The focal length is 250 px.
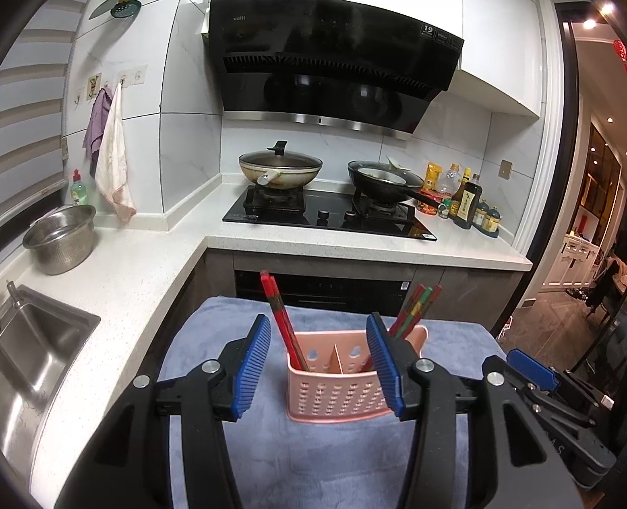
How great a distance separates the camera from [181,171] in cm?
71.2

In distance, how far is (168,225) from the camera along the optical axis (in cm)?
66.0

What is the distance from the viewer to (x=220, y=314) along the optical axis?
0.493 m

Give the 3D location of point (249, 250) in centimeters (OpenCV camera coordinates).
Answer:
(-18.5, -1.2, 70.4)

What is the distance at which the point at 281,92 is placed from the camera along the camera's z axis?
869 mm

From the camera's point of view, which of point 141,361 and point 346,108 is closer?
point 141,361

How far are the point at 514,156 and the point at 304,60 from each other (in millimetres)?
1091

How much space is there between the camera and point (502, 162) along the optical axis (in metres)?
0.972

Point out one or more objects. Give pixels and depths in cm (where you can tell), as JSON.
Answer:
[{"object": "pink perforated utensil holder", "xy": [337, 389], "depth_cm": 25.5}, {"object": "steel bowl", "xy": [61, 238]}, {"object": "black hob", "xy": [329, 216], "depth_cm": 89.5}, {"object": "steel sink", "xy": [31, 355]}, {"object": "blue towel", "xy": [337, 455], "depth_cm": 25.9}, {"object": "white L-shaped counter", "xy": [127, 282], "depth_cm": 44.0}]

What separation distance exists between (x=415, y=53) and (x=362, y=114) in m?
0.397

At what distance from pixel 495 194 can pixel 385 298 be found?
90.4 centimetres

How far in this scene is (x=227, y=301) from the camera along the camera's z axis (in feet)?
1.748

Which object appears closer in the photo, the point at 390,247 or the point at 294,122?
the point at 390,247

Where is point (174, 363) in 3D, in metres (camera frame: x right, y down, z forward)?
(-0.251, 0.196, 0.364)

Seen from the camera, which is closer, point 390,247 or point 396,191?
point 390,247

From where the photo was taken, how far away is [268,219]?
806 millimetres

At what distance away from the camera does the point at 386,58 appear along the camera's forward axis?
24.86 inches

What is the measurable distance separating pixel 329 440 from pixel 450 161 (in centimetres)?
138.6
